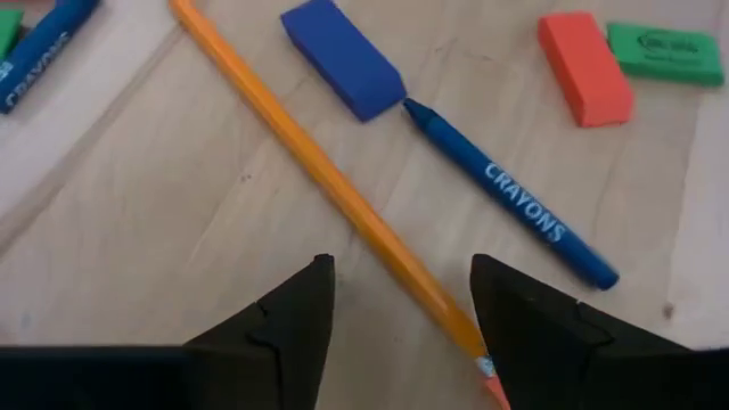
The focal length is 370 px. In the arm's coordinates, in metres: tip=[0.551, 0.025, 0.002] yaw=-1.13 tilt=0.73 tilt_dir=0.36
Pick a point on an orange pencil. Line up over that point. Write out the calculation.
Orange pencil: at (341, 195)
Where the gripper would land: (401, 270)
Offset right in the image ≈ -0.019 m
Offset up in the image ≈ 0.025 m
Image right, in the arm's axes = (cos(yaw), sin(yaw)) = (cos(-1.13), sin(-1.13)) = (0.427, -0.904)
Image up, in the arm's axes = (-sin(yaw), cos(yaw)) = (0.904, 0.427)
Move = offset right * image right + offset up * image up = -0.019 * (0.427, -0.904) + 0.025 * (0.904, 0.427) = (0.014, 0.028) m
Goal = tip + move = (0.551, 0.025) + (0.014, 0.028) = (0.565, 0.053) m
Distance to move = sqrt(0.014^2 + 0.028^2) = 0.031 m
Lined up already (within 0.02 m)? 0.031 >= 0.02, so no
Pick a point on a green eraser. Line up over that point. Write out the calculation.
Green eraser: at (664, 51)
Where the gripper would land: (401, 270)
Offset right in the image ≈ 0.108 m
Offset up in the image ≈ 0.089 m
Image right, in the arm's axes = (cos(yaw), sin(yaw)) = (cos(-1.13), sin(-1.13)) = (0.427, -0.904)
Image up, in the arm's axes = (-sin(yaw), cos(yaw)) = (0.904, 0.427)
Move = offset right * image right + offset up * image up = 0.108 * (0.427, -0.904) + 0.089 * (0.904, 0.427) = (0.127, -0.060) m
Goal = tip + move = (0.551, 0.025) + (0.127, -0.060) = (0.678, -0.035) m
Distance to move = sqrt(0.127^2 + (-0.060)^2) = 0.140 m
Lined up already (within 0.02 m)? 0.140 >= 0.02, so no
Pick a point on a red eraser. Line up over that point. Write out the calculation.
Red eraser: at (584, 66)
Where the gripper would land: (401, 270)
Offset right in the image ≈ 0.072 m
Offset up in the image ≈ 0.079 m
Image right, in the arm's axes = (cos(yaw), sin(yaw)) = (cos(-1.13), sin(-1.13)) = (0.427, -0.904)
Image up, in the arm's axes = (-sin(yaw), cos(yaw)) = (0.904, 0.427)
Move = offset right * image right + offset up * image up = 0.072 * (0.427, -0.904) + 0.079 * (0.904, 0.427) = (0.102, -0.031) m
Goal = tip + move = (0.551, 0.025) + (0.102, -0.031) = (0.653, -0.006) m
Distance to move = sqrt(0.102^2 + (-0.031)^2) = 0.107 m
Lined up already (within 0.02 m)? 0.107 >= 0.02, so no
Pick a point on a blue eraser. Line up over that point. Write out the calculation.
Blue eraser: at (341, 57)
Where the gripper would land: (401, 270)
Offset right in the image ≈ -0.021 m
Offset up in the image ≈ 0.074 m
Image right, in the arm's axes = (cos(yaw), sin(yaw)) = (cos(-1.13), sin(-1.13)) = (0.427, -0.904)
Image up, in the arm's axes = (-sin(yaw), cos(yaw)) = (0.904, 0.427)
Move = offset right * image right + offset up * image up = -0.021 * (0.427, -0.904) + 0.074 * (0.904, 0.427) = (0.058, 0.051) m
Goal = tip + move = (0.551, 0.025) + (0.058, 0.051) = (0.609, 0.076) m
Distance to move = sqrt(0.058^2 + 0.051^2) = 0.077 m
Lined up already (within 0.02 m)? 0.077 >= 0.02, so no
